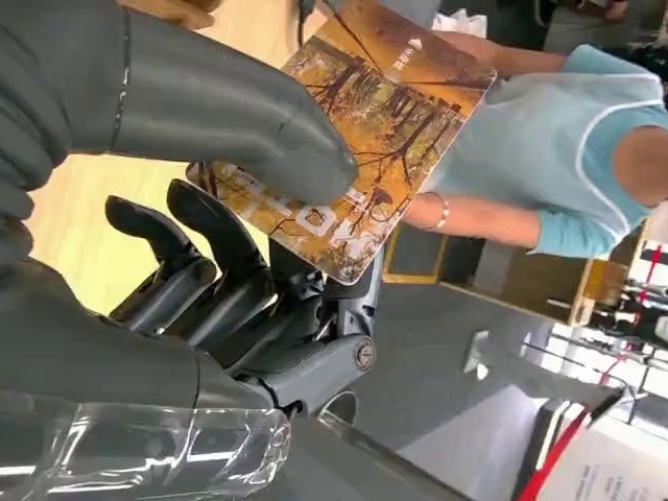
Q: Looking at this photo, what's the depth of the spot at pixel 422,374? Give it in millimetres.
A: ~2901 millimetres
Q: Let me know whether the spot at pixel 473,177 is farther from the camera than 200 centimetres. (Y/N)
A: N
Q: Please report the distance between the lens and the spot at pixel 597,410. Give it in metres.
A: ~2.826 metres
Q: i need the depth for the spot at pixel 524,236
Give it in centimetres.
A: ~87.0 centimetres
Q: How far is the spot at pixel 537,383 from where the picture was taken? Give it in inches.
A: ~123.7 inches
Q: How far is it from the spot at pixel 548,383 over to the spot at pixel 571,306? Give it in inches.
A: ~42.6 inches
